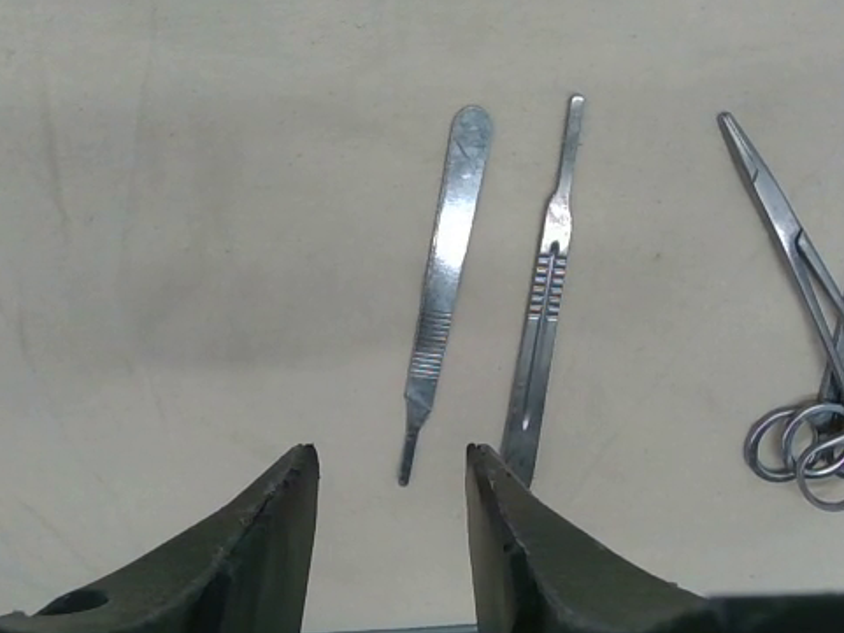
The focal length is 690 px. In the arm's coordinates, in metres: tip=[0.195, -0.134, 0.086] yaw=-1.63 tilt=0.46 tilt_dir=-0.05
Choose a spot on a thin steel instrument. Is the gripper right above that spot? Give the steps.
Thin steel instrument: pixel (472, 130)
Going straight down, the gripper lands at: (402, 333)
Error right in the picture ≈ 0.019 m
Error up in the picture ≈ 0.061 m
Picture right, in the arm's axes = (cos(yaw), sin(yaw)) = (cos(-1.63), sin(-1.63)) = (-0.059, -0.998)
Picture up, in the arm's axes = (-sin(yaw), cos(yaw)) = (0.998, -0.059)
Move = error right * picture right + error up * picture up = 0.019 * (-0.059, -0.998) + 0.061 * (0.998, -0.059) = (0.060, -0.023) m
New position = tip + move = (0.195, -0.134) + (0.060, -0.023) = (0.255, -0.157) m
Length of the move = sqrt(0.060^2 + (-0.023)^2) = 0.064 m
Lined up (within 0.02 m)? 0.064 >= 0.02, so no
